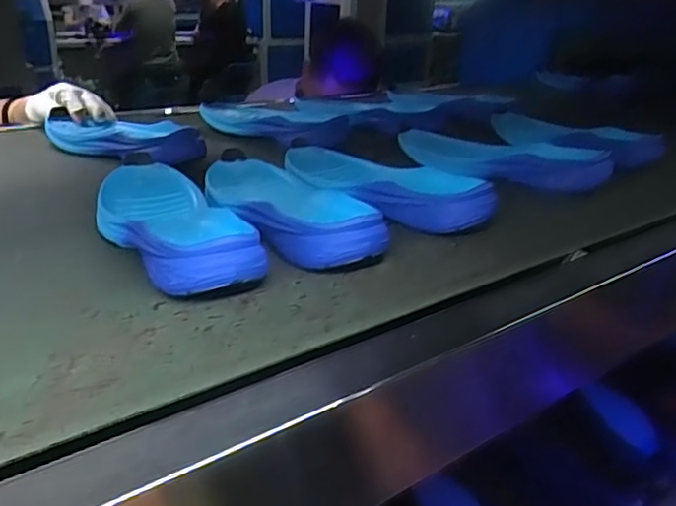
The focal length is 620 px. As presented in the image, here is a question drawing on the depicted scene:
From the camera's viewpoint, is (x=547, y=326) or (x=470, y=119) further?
(x=547, y=326)

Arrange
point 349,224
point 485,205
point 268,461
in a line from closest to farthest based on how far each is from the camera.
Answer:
1. point 349,224
2. point 485,205
3. point 268,461

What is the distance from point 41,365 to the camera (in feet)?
1.200

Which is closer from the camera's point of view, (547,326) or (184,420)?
(184,420)

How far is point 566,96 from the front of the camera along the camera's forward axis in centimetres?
159.9

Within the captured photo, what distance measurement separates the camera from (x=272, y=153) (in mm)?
897

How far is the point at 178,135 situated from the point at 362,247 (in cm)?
34.7

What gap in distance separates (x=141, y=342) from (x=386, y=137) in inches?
24.80

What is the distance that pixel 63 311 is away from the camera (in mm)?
430

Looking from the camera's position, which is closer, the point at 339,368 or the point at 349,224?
the point at 339,368

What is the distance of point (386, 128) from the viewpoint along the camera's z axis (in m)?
0.953

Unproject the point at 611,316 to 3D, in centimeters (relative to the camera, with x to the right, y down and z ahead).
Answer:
(51.1, 11.9, 116.7)

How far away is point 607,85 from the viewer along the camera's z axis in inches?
56.11

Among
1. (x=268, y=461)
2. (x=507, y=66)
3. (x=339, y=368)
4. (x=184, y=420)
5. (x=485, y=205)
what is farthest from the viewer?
(x=507, y=66)

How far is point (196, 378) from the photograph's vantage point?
36.1 centimetres

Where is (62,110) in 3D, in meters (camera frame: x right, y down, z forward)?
(-0.389, -0.201, 0.882)

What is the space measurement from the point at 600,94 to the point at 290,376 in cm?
134.5

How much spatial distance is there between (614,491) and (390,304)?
65.1cm

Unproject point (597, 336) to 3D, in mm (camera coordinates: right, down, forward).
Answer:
(489, 157, 1175)

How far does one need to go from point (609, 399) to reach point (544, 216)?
49.7 cm

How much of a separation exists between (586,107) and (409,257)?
1.179 meters

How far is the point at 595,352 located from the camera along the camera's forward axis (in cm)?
117.9

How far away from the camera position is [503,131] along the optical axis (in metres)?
0.980
